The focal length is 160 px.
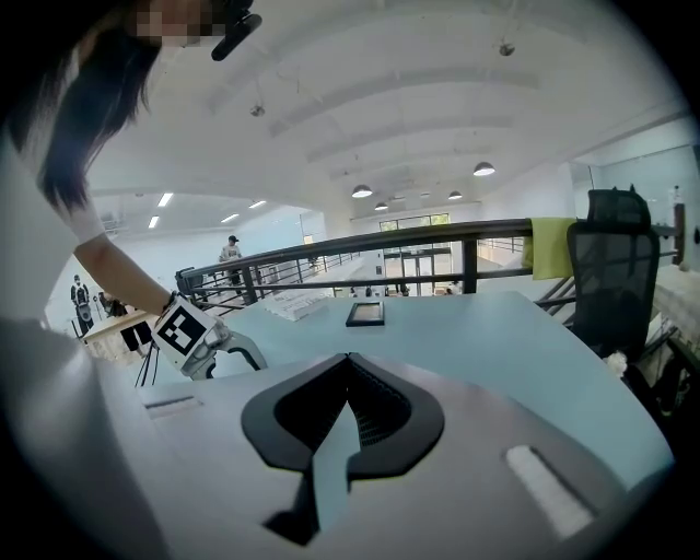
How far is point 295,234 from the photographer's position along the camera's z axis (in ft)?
16.238

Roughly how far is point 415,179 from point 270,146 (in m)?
4.431

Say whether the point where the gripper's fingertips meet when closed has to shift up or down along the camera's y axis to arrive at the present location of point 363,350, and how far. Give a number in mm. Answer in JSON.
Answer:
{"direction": "down", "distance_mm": 129}

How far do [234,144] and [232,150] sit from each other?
0.369 feet

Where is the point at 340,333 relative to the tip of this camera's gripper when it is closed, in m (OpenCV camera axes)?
(-0.021, 0.120, 0.338)

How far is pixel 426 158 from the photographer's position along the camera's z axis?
12.775ft

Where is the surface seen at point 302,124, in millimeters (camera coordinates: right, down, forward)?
(-969, -2939, 2602)

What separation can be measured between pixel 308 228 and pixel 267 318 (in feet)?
15.920

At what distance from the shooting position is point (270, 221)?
4942 millimetres

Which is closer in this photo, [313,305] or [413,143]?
[313,305]

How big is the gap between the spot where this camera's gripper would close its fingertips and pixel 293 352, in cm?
33.9

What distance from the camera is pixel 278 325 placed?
1.744 ft

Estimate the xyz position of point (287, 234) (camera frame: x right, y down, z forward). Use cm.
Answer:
(-199.4, -114.1, 493.8)

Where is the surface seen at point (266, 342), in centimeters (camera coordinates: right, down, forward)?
(-24.6, 20.9, 43.0)

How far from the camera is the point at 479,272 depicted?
2.072ft

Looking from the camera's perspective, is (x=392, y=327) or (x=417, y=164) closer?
(x=392, y=327)

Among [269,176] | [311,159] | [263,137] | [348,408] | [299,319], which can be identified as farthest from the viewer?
[311,159]

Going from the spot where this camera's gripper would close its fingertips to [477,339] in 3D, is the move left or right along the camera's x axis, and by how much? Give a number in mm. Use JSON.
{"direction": "right", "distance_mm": 294}

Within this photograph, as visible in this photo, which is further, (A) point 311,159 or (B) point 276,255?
(A) point 311,159

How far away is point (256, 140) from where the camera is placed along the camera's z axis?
2.555 m

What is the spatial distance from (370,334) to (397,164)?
200.87 inches

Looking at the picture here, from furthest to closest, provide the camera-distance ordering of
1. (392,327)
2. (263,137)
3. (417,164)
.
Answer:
1. (417,164)
2. (263,137)
3. (392,327)

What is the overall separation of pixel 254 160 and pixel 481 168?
4.821m

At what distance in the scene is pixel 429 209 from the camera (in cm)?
559.9

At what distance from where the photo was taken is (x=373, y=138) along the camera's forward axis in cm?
329.5

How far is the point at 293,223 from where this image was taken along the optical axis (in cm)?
494.4

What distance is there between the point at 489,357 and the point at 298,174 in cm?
481.1
